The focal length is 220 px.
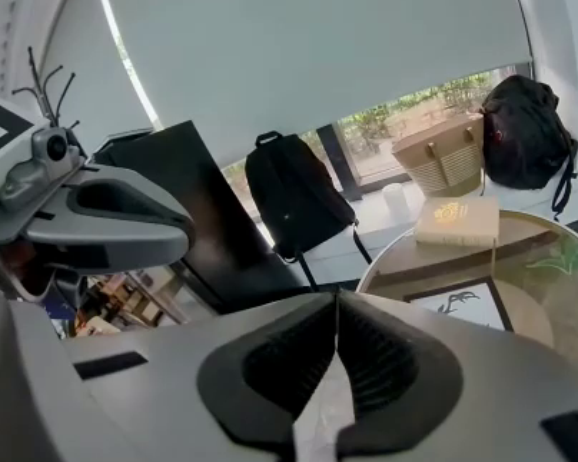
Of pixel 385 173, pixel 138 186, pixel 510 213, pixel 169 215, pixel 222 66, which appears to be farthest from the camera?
pixel 385 173

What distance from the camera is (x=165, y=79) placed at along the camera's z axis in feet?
3.069

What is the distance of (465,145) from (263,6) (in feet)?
3.140

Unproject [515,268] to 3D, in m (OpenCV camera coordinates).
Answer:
(0.512, 0.119, 0.345)

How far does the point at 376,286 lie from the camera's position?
22.47 inches

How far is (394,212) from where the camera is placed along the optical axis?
32.15 inches

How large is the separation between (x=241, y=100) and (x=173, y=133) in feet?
1.175

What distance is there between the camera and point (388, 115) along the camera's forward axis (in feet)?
3.226

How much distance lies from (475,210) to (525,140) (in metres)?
0.267

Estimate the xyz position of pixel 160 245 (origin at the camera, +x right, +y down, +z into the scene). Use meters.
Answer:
(-0.082, 0.011, 0.136)

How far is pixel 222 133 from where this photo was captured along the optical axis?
1030 mm

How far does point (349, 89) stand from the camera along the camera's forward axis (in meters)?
0.701

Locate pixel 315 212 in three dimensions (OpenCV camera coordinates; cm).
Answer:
(10.8, -7.5, 89.4)

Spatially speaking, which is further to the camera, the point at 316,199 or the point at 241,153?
the point at 241,153

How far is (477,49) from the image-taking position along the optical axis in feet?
1.369

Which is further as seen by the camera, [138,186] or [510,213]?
[510,213]

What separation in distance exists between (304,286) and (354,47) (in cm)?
118.1

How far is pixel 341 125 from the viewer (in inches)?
35.07

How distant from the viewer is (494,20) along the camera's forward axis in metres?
0.317

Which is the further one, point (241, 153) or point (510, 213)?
point (241, 153)

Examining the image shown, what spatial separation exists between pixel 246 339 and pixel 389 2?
963 mm

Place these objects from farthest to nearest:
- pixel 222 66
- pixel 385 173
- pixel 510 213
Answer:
pixel 385 173 → pixel 222 66 → pixel 510 213

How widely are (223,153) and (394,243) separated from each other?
36.98 inches
